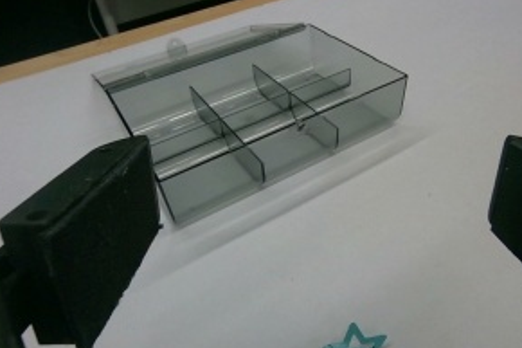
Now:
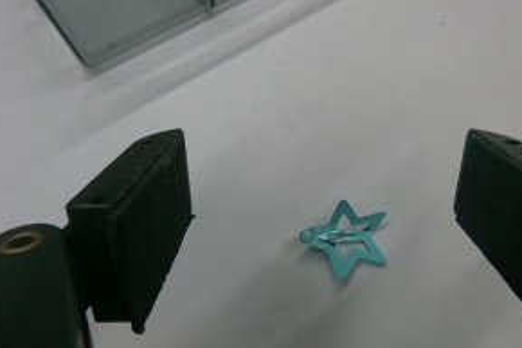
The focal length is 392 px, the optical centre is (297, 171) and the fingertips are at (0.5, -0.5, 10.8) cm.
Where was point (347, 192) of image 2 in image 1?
[358, 319]
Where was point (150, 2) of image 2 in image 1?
[221, 180]
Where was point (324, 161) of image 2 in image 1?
[341, 294]
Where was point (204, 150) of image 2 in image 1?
[252, 285]
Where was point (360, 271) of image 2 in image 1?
out of view
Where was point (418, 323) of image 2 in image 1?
out of view
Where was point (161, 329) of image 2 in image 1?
out of view
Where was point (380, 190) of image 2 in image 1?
[383, 319]
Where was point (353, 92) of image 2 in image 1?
[364, 244]
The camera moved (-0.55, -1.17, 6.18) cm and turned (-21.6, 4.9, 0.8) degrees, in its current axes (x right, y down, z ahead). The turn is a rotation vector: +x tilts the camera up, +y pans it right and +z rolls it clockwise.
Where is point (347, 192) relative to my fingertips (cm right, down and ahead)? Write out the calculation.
Match in image 1: (358, 319)
Lens distortion: small
Corrected for the turn = (358, 319) rotated by (21.6, -4.9, -0.8) degrees = (322, 163)
Disparity in y = 163 − 192 = -29 px
Pixels from centre = 163 − 171 = -8 px
Depth = (focal length × move down − pixels from centre × move ahead) ÷ disparity = (392 × (-1.17) − (-8) × 6.18) ÷ (-29) = (-458.64 − (-49.44)) ÷ (-29) = -409.2 ÷ (-29) = 14.1 cm
Right of the camera = (x − centre x) × depth ÷ focal length = (347 − 297) × 14.1 ÷ 392 = 1.8 cm
Down from the camera = (y − centre y) × depth ÷ focal length = (192 − 171) × 14.1 ÷ 392 = 0.8 cm
From the fingertips = (right, down, depth) − fingertips = (1.8, 0.8, 14.1) − (0.5, -0.5, 10.8) = (1.3, 1.3, 3.3) cm
Would closing now pinch that exact spot? no
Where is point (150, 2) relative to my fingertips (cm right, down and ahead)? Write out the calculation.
Match in image 1: (221, 180)
Lens distortion: small
Corrected for the turn = (221, 180) rotated by (21.6, -4.9, -0.8) degrees = (178, 26)
Disparity in x = 178 − 150 = 28 px
Pixels from centre = 178 − 297 = -119 px
Depth = (focal length × move right − pixels from centre × move ahead) ÷ disparity = (392 × (-0.55) − (-119) × 6.18) ÷ 28 = (-215.6 − (-735.42)) ÷ 28 = 519.82 ÷ 28 = 18.6 cm
Right of the camera = (x − centre x) × depth ÷ focal length = (150 − 297) × 18.6 ÷ 392 = -7.0 cm
Down from the camera = (y − centre y) × depth ÷ focal length = (2 − 171) × 18.6 ÷ 392 = -8.0 cm
From the fingertips = (right, down, depth) − fingertips = (-7.0, -8.0, 18.6) − (0.5, -0.5, 10.8) = (-7.5, -7.5, 7.8) cm
Would closing now pinch that exact spot? no
